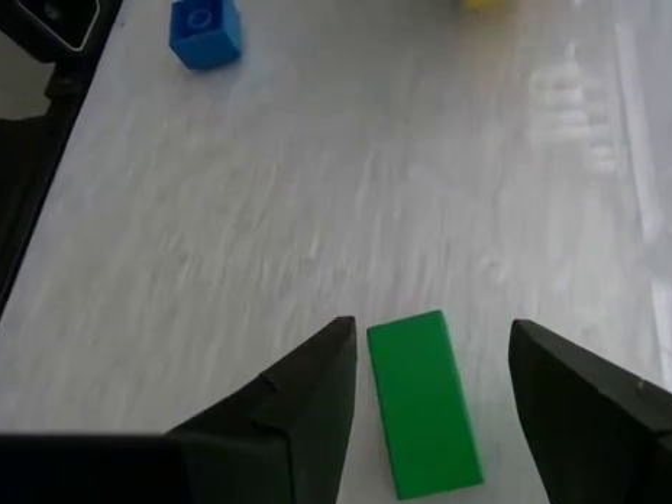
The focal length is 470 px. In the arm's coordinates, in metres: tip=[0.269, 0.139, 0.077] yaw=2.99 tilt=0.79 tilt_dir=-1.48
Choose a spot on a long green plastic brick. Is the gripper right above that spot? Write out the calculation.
Long green plastic brick: pixel (423, 403)
Going straight down, the gripper lands at: (462, 380)
Error right in the image ≈ -0.014 m
Error up in the image ≈ -0.007 m
Image right, in the arm's axes = (cos(yaw), sin(yaw)) = (cos(2.99), sin(2.99)) = (-0.989, 0.151)
Image up, in the arm's axes = (-sin(yaw), cos(yaw)) = (-0.151, -0.989)
Move = error right * image right + error up * image up = -0.014 * (-0.989, 0.151) + (-0.007) * (-0.151, -0.989) = (0.015, 0.005) m
Goal = tip + move = (0.269, 0.139) + (0.015, 0.005) = (0.284, 0.144) m
Distance to move = sqrt(0.015^2 + 0.005^2) = 0.016 m
Lined up (within 0.02 m)? 0.016 < 0.02, so yes
